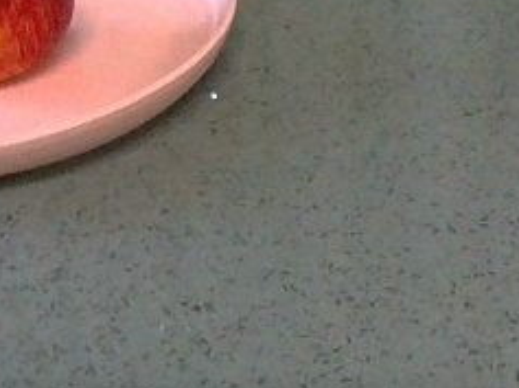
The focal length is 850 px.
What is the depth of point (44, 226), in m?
0.29
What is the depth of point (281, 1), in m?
0.43
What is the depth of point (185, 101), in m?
0.34
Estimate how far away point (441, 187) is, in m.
0.30
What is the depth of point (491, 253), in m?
0.28
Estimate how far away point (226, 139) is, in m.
0.33
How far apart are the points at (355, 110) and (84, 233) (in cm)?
11.5
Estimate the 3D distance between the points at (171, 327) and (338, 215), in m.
0.07
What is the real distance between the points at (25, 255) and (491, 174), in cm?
16.1
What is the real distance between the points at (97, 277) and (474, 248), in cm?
12.0
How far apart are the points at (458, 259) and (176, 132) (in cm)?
12.2
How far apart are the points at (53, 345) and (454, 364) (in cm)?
11.4
